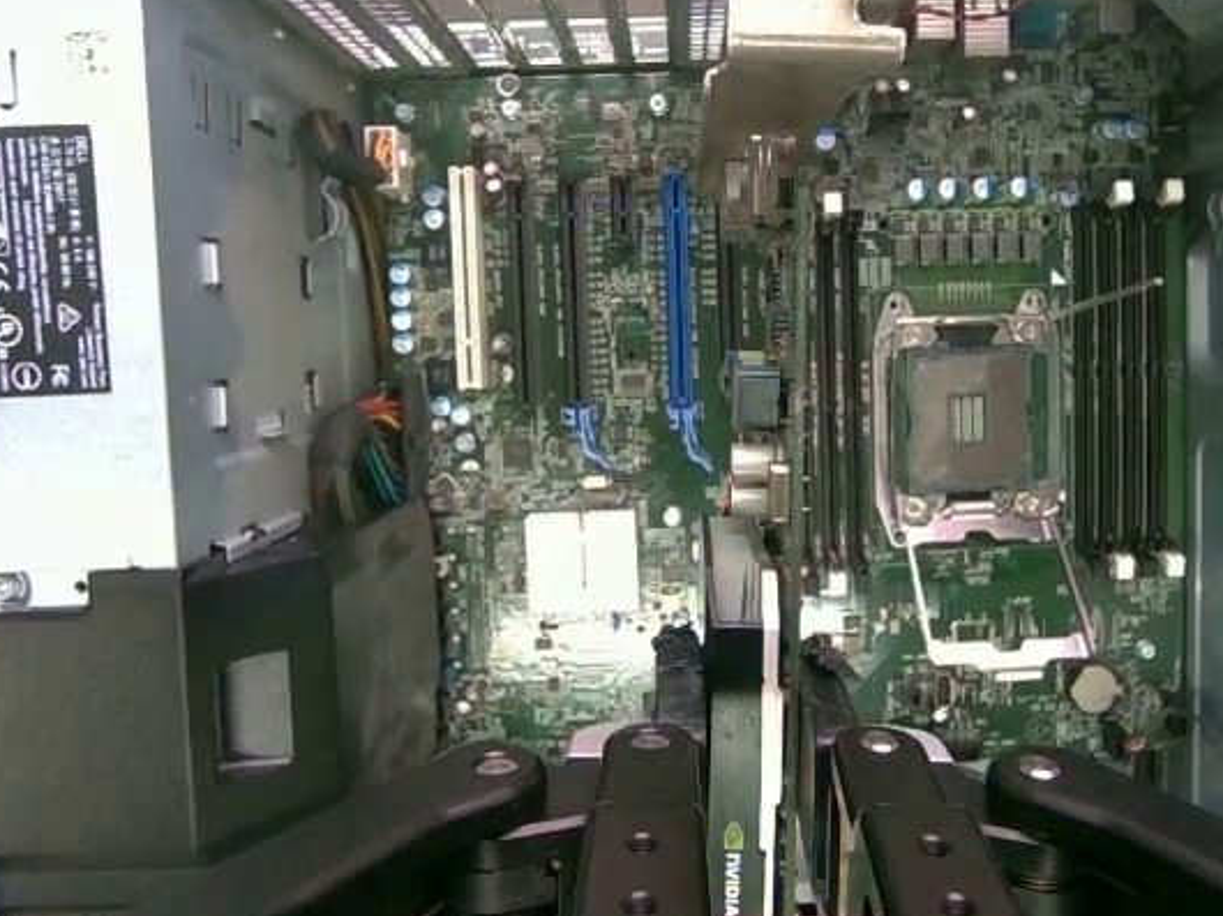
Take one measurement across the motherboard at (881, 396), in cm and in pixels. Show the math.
True size: about 30.5 cm
Opposite edges: (425, 410), (1181, 388)
Apparent size = sqrt((1181 - 425)^2 + (410 - 388)^2) = 756 px
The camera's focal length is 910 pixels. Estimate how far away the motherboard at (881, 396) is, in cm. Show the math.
Distance from the camera = focal length * true size / apparent size = 910 * 30.5 / 756 = 36.7 cm
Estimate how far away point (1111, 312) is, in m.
0.365
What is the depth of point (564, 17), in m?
0.303
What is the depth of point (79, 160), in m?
0.215
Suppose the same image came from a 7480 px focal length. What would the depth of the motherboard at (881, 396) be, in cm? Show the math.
Distance from the camera = focal length * true size / apparent size = 7480 * 30.5 / 756 = 301.8 cm
